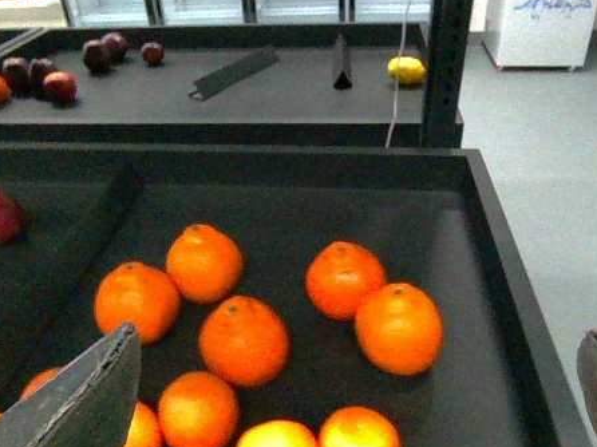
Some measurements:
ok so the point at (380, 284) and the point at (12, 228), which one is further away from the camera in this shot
the point at (12, 228)
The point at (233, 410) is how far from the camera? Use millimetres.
516 mm
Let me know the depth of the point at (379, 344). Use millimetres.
554 mm
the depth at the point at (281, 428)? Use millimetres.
474 mm
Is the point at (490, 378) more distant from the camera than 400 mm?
yes
